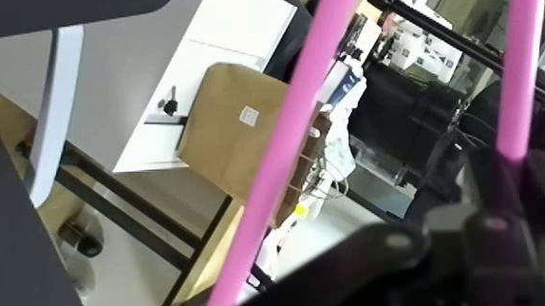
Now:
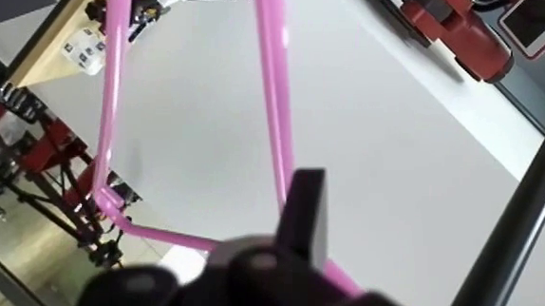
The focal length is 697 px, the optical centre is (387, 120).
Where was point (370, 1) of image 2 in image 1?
hidden
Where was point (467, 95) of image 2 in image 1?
out of view
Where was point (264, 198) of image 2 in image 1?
out of view
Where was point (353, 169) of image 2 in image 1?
out of view
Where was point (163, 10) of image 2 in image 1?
out of view
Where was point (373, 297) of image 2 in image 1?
on the gripper
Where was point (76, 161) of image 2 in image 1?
out of view
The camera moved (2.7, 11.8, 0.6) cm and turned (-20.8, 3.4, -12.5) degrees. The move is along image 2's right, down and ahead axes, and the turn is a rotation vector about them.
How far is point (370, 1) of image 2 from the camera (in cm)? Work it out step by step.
In image 1: hidden, so can't triangulate
Estimated depth: about 250.1 cm
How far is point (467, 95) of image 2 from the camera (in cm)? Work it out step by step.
In image 1: out of view, so can't triangulate
Estimated depth: about 256.7 cm
